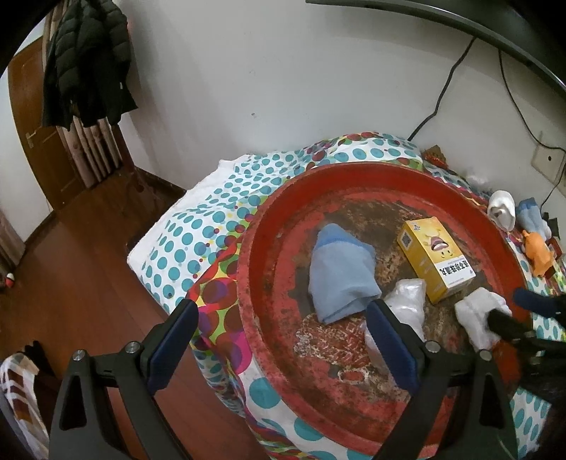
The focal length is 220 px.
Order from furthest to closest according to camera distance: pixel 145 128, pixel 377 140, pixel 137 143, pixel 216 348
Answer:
pixel 137 143 → pixel 145 128 → pixel 377 140 → pixel 216 348

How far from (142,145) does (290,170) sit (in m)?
1.365

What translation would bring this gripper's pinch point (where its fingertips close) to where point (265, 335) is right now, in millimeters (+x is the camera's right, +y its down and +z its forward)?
(-13, 39, 28)

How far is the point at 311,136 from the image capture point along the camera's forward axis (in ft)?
1.750

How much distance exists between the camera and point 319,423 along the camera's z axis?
86 millimetres

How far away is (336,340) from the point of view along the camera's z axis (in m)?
0.156

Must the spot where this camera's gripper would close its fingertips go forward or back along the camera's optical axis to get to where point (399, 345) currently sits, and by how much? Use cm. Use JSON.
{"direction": "back", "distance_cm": 6.2}

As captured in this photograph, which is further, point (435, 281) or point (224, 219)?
point (224, 219)

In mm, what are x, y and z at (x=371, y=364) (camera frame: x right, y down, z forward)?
(70, 97, 140)

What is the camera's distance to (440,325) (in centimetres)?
15.3

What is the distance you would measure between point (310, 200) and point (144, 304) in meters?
0.992

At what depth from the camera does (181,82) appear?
64.3cm

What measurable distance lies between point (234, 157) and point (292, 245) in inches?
26.12

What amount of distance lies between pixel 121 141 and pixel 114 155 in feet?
4.106

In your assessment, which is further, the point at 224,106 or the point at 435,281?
the point at 224,106

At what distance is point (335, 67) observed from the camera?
365mm

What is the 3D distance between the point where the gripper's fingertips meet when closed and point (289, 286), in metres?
0.063

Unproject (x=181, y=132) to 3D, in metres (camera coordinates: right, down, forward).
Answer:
(-0.480, -0.511, 0.871)

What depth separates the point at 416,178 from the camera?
10.36 inches

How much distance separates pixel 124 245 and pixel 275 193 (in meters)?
1.338

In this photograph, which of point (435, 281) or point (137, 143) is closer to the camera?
point (435, 281)

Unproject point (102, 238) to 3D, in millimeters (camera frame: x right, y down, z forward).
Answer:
(-1293, -10, 1174)

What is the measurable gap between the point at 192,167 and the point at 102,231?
3.158 feet

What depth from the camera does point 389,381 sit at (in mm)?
128

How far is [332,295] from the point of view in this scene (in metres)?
0.151

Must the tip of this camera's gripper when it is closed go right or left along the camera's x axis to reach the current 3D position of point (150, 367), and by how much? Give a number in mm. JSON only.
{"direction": "left", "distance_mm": 46}

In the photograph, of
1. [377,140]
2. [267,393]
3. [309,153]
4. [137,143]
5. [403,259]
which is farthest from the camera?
[137,143]
